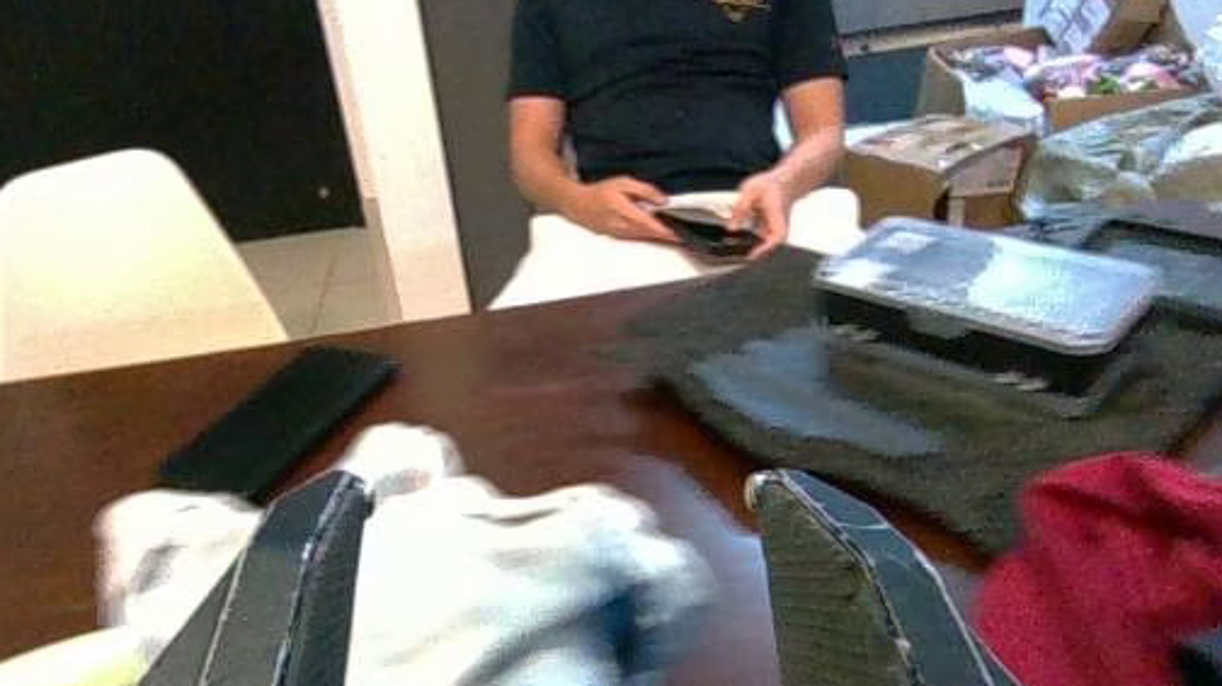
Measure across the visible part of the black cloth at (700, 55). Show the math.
Actual size: about 42.4 cm
Endpoints: (510, 79), (838, 39)
Size in pixels = sqrt((838 - 510)^2 + (79 - 39)^2) = 330 px
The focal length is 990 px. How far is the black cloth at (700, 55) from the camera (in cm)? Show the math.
Distance = focal length * actual size / size in pixels = 990 * 42.4 / 330 = 127.2 cm
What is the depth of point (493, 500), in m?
0.35
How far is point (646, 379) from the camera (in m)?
0.61
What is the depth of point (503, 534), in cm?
32.5
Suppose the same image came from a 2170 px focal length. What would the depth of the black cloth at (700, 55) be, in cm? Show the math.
Distance = focal length * actual size / size in pixels = 2170 * 42.4 / 330 = 278.8 cm
